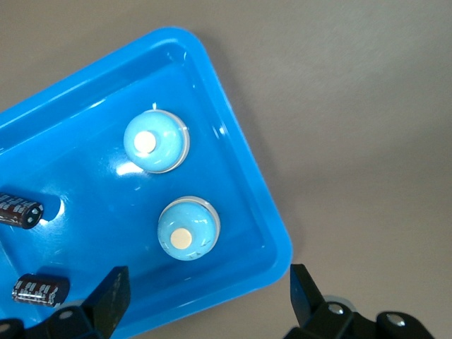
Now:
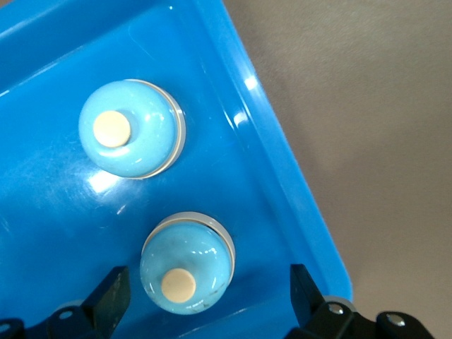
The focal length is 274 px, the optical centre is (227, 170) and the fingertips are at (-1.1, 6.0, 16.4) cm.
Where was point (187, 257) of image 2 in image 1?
[188, 222]
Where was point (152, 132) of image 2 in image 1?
[168, 143]
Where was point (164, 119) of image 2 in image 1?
[175, 134]
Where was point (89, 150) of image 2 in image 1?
[129, 154]
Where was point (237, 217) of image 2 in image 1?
[222, 201]
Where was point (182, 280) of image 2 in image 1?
[183, 234]
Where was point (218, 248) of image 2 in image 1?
[208, 219]
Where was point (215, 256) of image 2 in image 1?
[206, 223]
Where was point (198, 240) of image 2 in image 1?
[196, 213]
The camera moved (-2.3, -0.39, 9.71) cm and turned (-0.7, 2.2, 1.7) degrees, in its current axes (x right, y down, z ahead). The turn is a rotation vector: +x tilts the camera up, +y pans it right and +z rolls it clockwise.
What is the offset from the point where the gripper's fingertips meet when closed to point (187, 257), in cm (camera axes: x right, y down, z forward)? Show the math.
In image 1: (188, 222)
Lens distortion: small
Without the rotation = (188, 222) rotated by (0.7, -2.2, -1.7) degrees = (179, 220)
Disparity in y = 220 - 257 = -37 px
Pixels from centre = 220 - 170 = 50 px
Depth = (focal length * move down - pixels from centre * move ahead) / disparity = (274 * (-0.39) - 50 * 9.71) / (-37) = (-106.86 - 485.5) / (-37) = -592.36 / (-37) = 16.0 cm
Right of the camera = (x - centre x) * depth / focal length = (187 - 227) * 16.0 / 274 = -2.3 cm
Down from the camera = (y - centre y) * depth / focal length = (257 - 170) * 16.0 / 274 = 5.1 cm
From the fingertips = (right, down, depth) - fingertips = (-2.3, 5.1, 16.0) - (-1.1, 6.0, 16.4) = (-1.2, -0.9, -0.4) cm
Is that point where the fingertips would close? yes
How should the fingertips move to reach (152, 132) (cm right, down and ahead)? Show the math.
In image 1: (168, 143)
Lens distortion: small, but there's too little parallax to triangulate reliably
Depth by eye ~ 15.1 cm
Right of the camera = (x - centre x) * depth / focal length = (152 - 227) * 15.1 / 274 = -4.1 cm
Down from the camera = (y - centre y) * depth / focal length = (132 - 170) * 15.1 / 274 = -2.1 cm
From the fingertips = (right, down, depth) - fingertips = (-4.1, -2.1, 15.1) - (-1.1, 6.0, 16.4) = (-3.0, -8.1, -1.3) cm
Is that point where the fingertips would close? no
